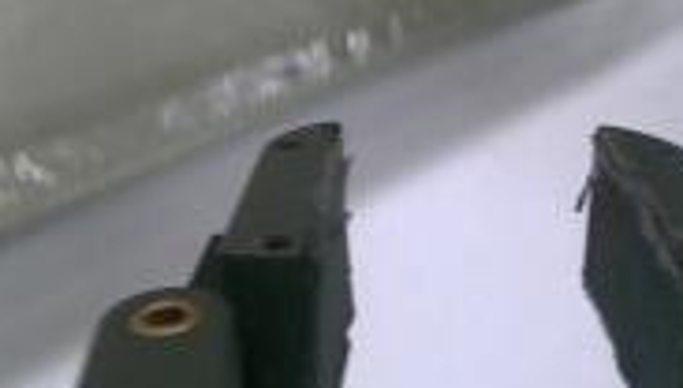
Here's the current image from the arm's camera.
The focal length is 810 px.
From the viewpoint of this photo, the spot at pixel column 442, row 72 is 340 millimeters away.
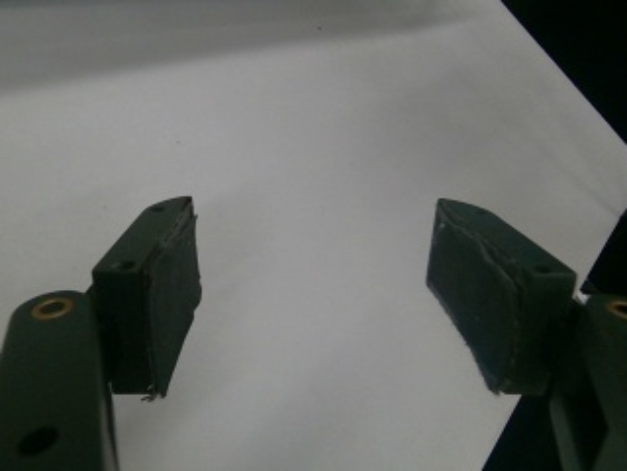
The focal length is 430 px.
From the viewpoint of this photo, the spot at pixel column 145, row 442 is 125 millimeters away.
